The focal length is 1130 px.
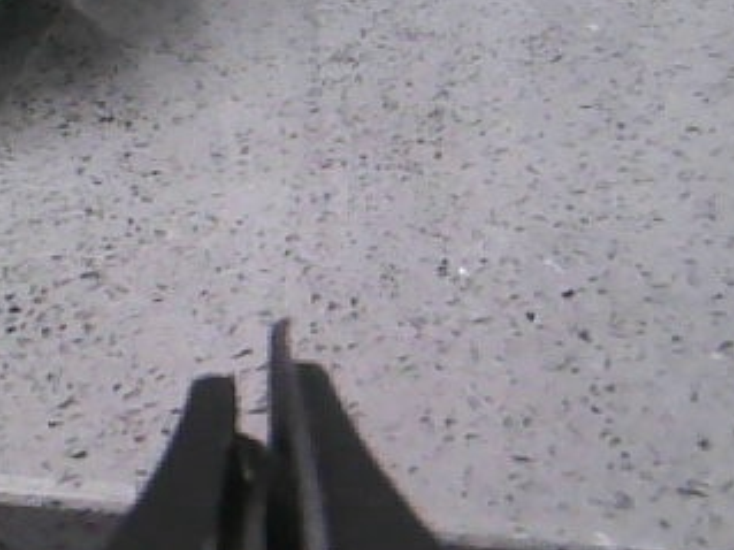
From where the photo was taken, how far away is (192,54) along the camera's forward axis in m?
0.295

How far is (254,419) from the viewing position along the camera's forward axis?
101 mm

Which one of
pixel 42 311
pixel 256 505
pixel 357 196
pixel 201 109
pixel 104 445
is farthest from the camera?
pixel 201 109

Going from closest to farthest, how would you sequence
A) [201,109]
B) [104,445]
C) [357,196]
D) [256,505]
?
[256,505] < [104,445] < [357,196] < [201,109]

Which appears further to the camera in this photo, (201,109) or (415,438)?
(201,109)

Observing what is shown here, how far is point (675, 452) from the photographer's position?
19.2cm

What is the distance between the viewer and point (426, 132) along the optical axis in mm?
265

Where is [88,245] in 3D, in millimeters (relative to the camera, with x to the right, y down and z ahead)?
(-58, -6, 232)

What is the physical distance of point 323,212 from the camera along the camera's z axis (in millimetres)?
240

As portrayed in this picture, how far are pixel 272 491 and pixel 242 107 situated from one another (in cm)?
18.8

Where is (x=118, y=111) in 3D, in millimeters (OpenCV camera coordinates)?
(-61, -40, 272)

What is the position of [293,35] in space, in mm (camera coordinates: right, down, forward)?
(-20, -65, 302)

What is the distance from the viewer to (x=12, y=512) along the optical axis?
0.605 feet

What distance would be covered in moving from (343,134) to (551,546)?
4.59 inches

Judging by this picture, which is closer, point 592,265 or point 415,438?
point 415,438

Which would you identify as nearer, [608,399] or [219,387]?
[219,387]

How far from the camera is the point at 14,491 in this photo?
0.184 metres

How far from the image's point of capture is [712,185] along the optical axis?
0.812 ft

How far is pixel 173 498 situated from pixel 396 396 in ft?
0.370

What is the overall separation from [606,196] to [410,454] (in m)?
0.083

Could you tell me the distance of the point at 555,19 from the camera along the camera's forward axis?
0.306 metres

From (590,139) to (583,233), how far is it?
3.5 centimetres

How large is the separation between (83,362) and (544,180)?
106mm
